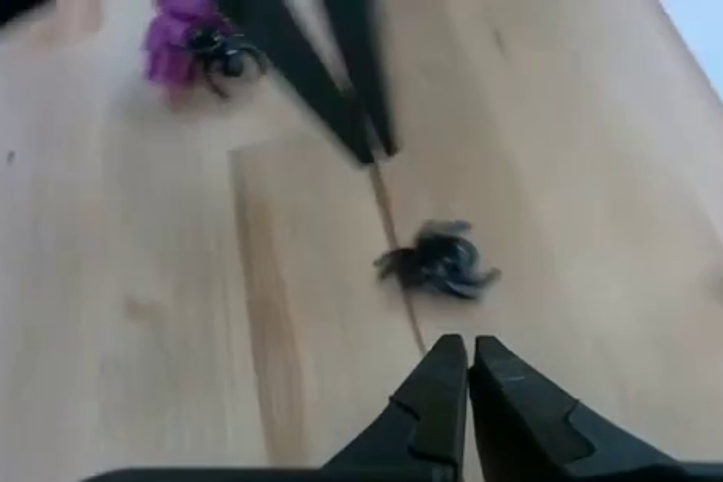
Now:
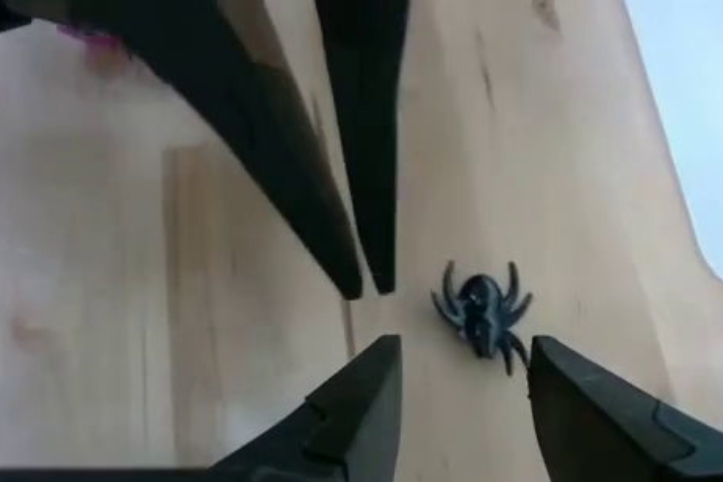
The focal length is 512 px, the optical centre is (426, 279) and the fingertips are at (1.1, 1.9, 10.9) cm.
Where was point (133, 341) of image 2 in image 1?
[218, 307]
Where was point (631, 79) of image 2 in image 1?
[647, 12]
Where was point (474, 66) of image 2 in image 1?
[487, 33]
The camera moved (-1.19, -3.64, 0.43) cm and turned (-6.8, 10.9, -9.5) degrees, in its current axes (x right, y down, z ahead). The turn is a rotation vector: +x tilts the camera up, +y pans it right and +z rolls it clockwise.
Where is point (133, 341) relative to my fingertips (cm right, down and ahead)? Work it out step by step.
Match in image 1: (218, 307)
Lens distortion: small
Without the rotation = (218, 307) rotated by (6.8, -10.9, 9.5) degrees = (96, 199)
Disparity in y = 199 - 341 = -142 px
Pixels from centre = 199 - 279 = -80 px
Depth = (focal length × move down - pixels from centre × move ahead) / disparity = (512 × (-3.64) - (-80) × 0.43) / (-142) = (-1863.68 - (-34.4)) / (-142) = -1829.28 / (-142) = 12.9 cm
Right of the camera = (x - centre x) × depth / focal length = (133 - 426) × 12.9 / 512 = -7.4 cm
Down from the camera = (y - centre y) × depth / focal length = (341 - 279) × 12.9 / 512 = 1.6 cm
From the fingertips = (right, down, depth) - fingertips = (-7.4, 1.6, 12.9) - (1.1, 1.9, 10.9) = (-8.5, -0.3, 2.0) cm
Between the fingers? no
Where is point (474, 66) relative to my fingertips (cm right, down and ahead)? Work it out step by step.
Match in image 1: (487, 33)
Lens distortion: small
Without the rotation = (487, 33) rotated by (6.8, -10.9, 9.5) degrees = (438, -36)
Disparity in y = -36 - 66 = -102 px
Pixels from centre = -36 - 279 = -315 px
Depth = (focal length × move down - pixels from centre × move ahead) / disparity = (512 × (-3.64) - (-315) × 0.43) / (-102) = (-1863.68 - (-135.45)) / (-102) = -1728.23 / (-102) = 16.9 cm
Right of the camera = (x - centre x) × depth / focal length = (474 - 426) × 16.9 / 512 = 1.6 cm
Down from the camera = (y - centre y) × depth / focal length = (66 - 279) × 16.9 / 512 = -7.0 cm
From the fingertips = (right, down, depth) - fingertips = (1.6, -7.0, 16.9) - (1.1, 1.9, 10.9) = (0.5, -8.9, 6.0) cm
Between the fingers? no
